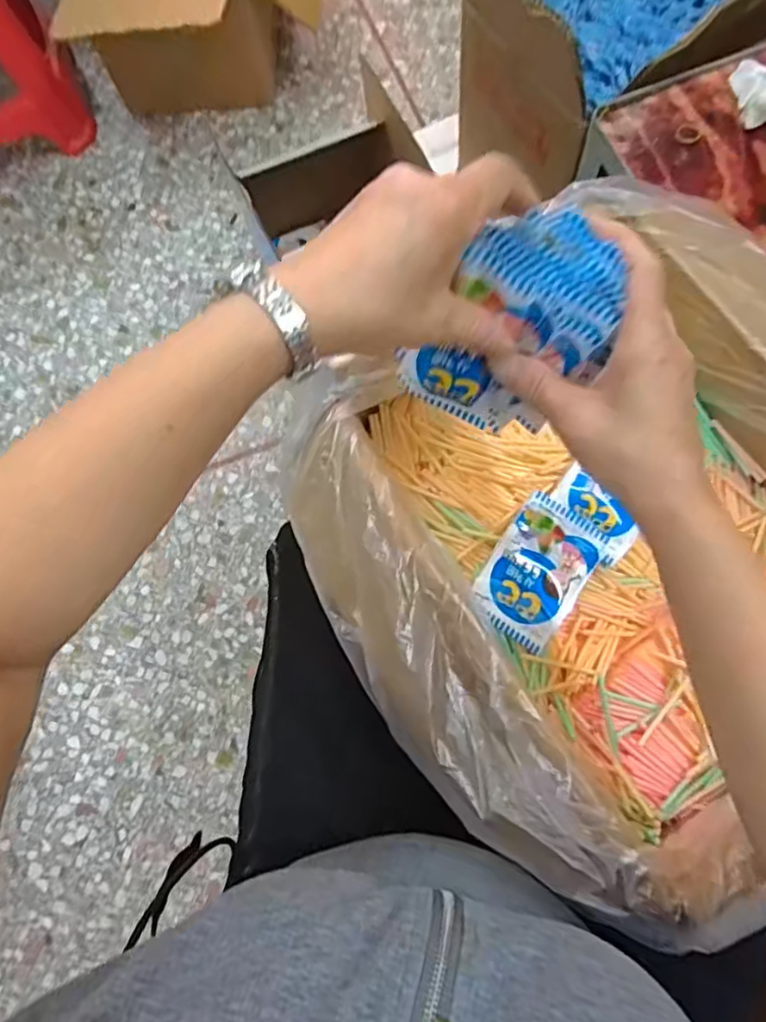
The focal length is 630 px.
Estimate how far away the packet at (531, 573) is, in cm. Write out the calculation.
Endpoints: (573, 512), (494, 627)
Actual span ≈ 10.4 cm
Span in pixels = √((573 − 494)² + (627 − 512)²) = 140 px
Distance = focal length × actual span ÷ span in pixels = 630 × 10.4 ÷ 140 = 46.8 cm
